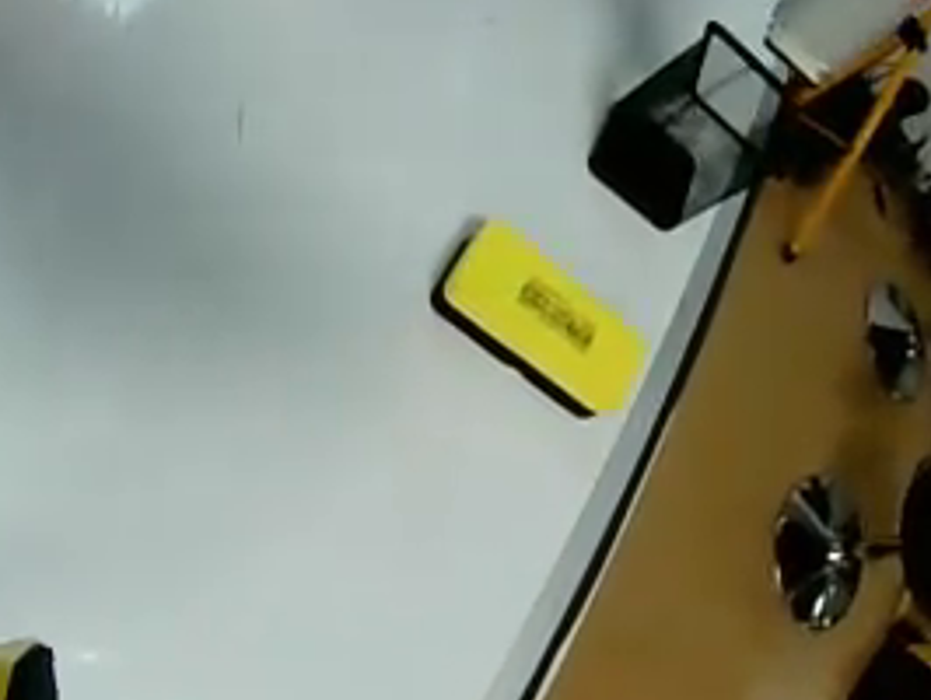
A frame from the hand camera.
* **camera-to-eraser at (544, 316) distance:** 36 cm
* **the eraser at (544, 316) tip-to-tip length:** 11 cm
